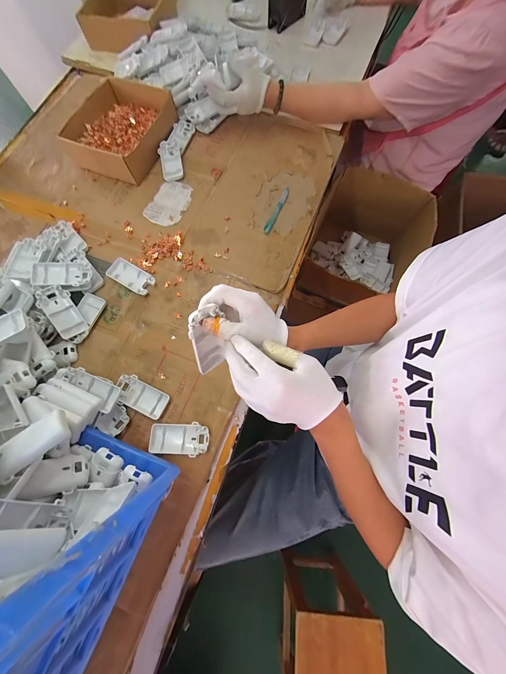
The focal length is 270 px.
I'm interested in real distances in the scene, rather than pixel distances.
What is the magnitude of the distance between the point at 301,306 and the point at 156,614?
809 mm

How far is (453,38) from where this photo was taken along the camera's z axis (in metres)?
0.493

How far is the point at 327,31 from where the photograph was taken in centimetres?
67.8

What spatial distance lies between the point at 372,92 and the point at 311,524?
0.875 metres

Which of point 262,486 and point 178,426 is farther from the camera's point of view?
point 262,486

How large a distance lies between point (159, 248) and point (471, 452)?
1.849 feet

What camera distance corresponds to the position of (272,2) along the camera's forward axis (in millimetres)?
662

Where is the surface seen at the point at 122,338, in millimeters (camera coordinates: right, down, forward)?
(-243, 3, 500)

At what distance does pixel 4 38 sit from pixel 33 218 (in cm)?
85.0

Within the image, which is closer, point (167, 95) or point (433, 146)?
point (167, 95)

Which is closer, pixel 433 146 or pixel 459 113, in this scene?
pixel 459 113

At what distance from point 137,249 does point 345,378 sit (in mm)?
479

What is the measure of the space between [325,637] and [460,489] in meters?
0.684

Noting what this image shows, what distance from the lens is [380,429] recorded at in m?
0.334

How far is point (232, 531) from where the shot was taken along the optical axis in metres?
0.494

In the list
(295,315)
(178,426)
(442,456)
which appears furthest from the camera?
(295,315)

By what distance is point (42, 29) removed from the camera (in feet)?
2.713

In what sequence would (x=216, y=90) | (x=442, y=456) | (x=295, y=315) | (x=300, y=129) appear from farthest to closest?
(x=295, y=315) → (x=300, y=129) → (x=216, y=90) → (x=442, y=456)

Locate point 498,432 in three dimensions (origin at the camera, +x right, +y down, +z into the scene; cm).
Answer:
(19.5, 7.6, 21.3)

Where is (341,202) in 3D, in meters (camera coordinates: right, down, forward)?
(0.280, -0.426, 0.849)

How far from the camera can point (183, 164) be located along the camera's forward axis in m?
0.599

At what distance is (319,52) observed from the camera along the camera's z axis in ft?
2.221

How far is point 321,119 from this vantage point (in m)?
0.616
